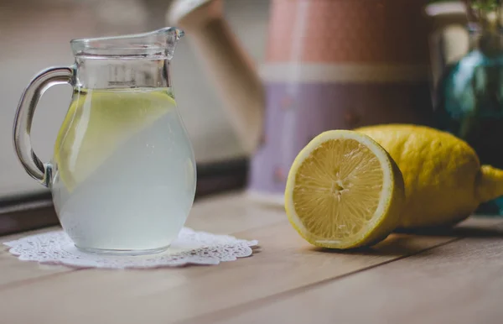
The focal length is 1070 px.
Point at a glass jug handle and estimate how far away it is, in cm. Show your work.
Position in the image: (28, 117)
Edges: (26, 171), (47, 69)
Size in pixels = √((47 − 26)² + (171 − 69)²) = 104 px
True size ≈ 5.9 cm
Depth = focal length × true size ÷ size in pixels = 1070 × 5.9 ÷ 104 = 60.7 cm
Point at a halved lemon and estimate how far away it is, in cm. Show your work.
Position in the image: (344, 191)
Edges: (296, 157), (395, 227)
Size in pixels = √((395 − 296)² + (227 − 157)²) = 121 px
True size ≈ 7.0 cm
Depth = focal length × true size ÷ size in pixels = 1070 × 7.0 ÷ 121 = 61.9 cm
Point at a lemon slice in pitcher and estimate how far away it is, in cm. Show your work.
Position in the image: (103, 128)
Edges: (56, 163), (166, 89)
Size in pixels = √((166 − 56)² + (163 − 89)²) = 133 px
True size ≈ 7.1 cm
Depth = focal length × true size ÷ size in pixels = 1070 × 7.1 ÷ 133 = 57.1 cm
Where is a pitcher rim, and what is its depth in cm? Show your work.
Position in the image: (129, 44)
Edges: (72, 49), (183, 35)
Size in pixels = √((183 − 72)² + (49 − 35)²) = 112 px
True size ≈ 6.2 cm
Depth = focal length × true size ÷ size in pixels = 1070 × 6.2 ÷ 112 = 59.2 cm
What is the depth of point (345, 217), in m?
0.614
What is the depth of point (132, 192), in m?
0.568
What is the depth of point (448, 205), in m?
0.670
